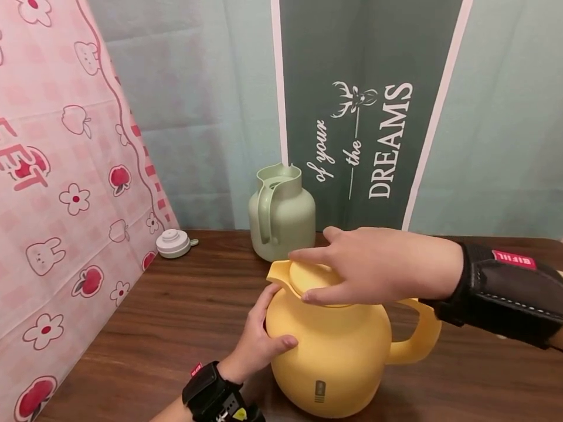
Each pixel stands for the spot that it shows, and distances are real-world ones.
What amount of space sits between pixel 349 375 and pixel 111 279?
51.5 cm

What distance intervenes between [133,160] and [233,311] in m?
0.449

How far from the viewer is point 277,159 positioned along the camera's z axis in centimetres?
67.1

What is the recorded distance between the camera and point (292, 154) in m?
0.674

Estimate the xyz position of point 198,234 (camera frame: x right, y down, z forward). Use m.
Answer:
(-0.246, 0.077, 0.779)

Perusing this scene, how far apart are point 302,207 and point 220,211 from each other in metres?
0.289

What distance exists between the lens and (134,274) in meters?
0.628

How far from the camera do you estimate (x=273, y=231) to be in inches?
23.11

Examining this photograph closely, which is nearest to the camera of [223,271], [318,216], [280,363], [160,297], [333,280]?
[333,280]

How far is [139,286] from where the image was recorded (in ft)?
2.030

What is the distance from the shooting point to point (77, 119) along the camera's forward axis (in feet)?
1.497

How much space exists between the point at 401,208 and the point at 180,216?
61.5 centimetres

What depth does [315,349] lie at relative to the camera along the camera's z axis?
0.297 m

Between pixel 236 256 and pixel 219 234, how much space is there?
0.384 ft

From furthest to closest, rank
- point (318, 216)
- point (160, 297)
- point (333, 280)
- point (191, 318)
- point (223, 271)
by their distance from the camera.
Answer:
point (318, 216) → point (223, 271) → point (160, 297) → point (191, 318) → point (333, 280)

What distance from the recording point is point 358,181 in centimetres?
68.8

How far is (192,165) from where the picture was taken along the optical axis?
676 millimetres

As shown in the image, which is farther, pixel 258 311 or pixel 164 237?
pixel 164 237

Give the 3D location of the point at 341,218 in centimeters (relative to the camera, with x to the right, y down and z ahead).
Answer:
(15.7, 2.2, 74.2)

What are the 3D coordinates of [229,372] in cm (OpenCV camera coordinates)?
(-6.5, 22.6, 33.6)

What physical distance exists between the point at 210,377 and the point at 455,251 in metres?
0.312

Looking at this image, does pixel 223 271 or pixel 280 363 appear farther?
pixel 223 271

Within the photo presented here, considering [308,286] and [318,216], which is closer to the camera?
[308,286]
